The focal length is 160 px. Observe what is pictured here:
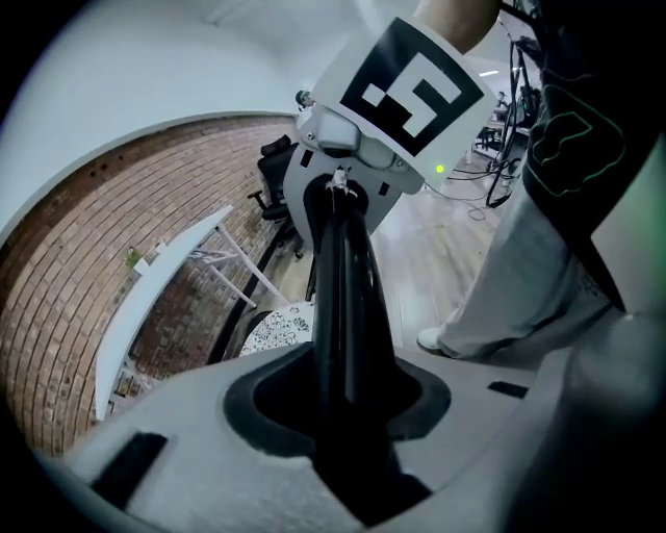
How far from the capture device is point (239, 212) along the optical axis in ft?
4.041

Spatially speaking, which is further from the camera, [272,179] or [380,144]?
[272,179]

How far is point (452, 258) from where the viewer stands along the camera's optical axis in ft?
2.869

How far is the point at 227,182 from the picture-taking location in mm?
1101

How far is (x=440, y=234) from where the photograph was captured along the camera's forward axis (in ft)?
3.413

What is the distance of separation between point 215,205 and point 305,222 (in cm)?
127.2

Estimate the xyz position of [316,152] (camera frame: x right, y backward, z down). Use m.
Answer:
(-0.012, -0.107, -0.086)

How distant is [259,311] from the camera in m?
1.090

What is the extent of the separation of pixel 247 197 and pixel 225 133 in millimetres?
687

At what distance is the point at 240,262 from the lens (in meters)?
1.215

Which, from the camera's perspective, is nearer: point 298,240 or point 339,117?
point 339,117

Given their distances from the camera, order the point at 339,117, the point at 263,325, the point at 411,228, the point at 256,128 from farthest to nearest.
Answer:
the point at 256,128 → the point at 411,228 → the point at 263,325 → the point at 339,117

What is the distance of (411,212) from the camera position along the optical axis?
1.324 meters

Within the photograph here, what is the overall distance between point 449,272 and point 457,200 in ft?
3.134

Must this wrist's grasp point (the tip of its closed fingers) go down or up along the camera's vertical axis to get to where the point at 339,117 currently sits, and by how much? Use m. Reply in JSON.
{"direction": "up", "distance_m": 0.134}

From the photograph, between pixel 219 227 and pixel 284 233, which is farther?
pixel 284 233

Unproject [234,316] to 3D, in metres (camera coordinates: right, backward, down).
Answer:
(-0.745, -1.054, 0.411)

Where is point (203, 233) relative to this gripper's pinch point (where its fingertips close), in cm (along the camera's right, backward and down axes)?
(-43.7, -32.3, -15.1)

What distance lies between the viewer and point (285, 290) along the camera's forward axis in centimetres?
116.4

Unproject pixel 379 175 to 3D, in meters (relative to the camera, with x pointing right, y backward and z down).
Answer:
(0.036, -0.109, -0.067)

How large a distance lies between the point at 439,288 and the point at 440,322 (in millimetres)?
200

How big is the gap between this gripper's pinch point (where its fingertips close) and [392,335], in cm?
73.3

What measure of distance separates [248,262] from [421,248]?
3.579 feet

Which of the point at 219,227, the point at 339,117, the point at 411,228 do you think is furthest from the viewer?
the point at 411,228

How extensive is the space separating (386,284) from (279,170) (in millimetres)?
1486

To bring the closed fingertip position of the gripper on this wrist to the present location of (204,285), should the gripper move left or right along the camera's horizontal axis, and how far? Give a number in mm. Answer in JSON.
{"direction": "left", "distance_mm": 867}

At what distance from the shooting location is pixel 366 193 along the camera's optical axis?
0.135m
